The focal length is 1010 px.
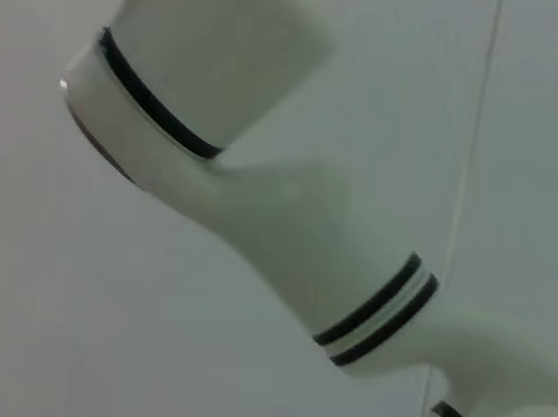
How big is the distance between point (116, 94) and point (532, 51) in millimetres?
449

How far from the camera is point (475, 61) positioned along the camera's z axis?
78.2 centimetres

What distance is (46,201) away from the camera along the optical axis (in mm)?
773

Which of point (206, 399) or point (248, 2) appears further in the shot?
point (206, 399)

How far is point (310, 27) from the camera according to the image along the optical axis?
41.6 cm

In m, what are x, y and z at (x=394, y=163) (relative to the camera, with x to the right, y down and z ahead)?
(0.088, -0.035, 0.773)

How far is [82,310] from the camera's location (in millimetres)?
763

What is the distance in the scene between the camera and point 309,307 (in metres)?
0.437

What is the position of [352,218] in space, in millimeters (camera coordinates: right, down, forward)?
(32, 4, 439)

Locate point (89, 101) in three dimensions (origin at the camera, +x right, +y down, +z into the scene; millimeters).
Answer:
(-77, -43, 432)

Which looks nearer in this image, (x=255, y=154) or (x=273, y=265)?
(x=273, y=265)

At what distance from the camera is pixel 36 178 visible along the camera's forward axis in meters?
0.775

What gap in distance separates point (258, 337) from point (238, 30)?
38.3cm

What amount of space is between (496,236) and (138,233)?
0.270 metres

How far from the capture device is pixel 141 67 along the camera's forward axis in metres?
0.422

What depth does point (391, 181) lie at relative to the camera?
771mm

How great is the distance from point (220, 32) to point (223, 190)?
0.064 metres

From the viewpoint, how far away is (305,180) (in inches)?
17.09

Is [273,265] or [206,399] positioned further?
[206,399]

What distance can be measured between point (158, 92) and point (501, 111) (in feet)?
1.374

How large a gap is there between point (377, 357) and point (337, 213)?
0.066 m
